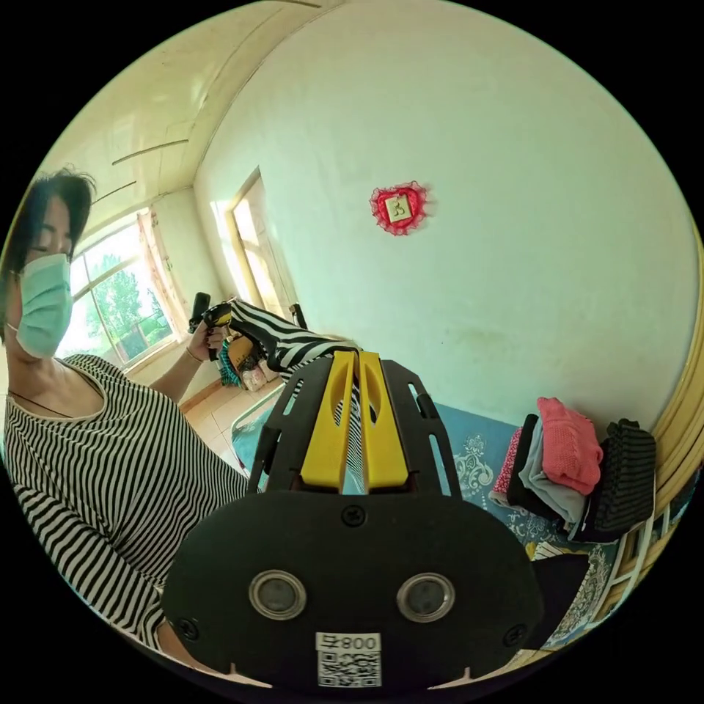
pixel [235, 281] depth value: 1852 millimetres
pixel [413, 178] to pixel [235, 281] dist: 1983 millimetres
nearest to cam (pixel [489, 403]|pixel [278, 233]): pixel [489, 403]
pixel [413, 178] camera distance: 504 millimetres
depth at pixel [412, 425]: 75 millimetres
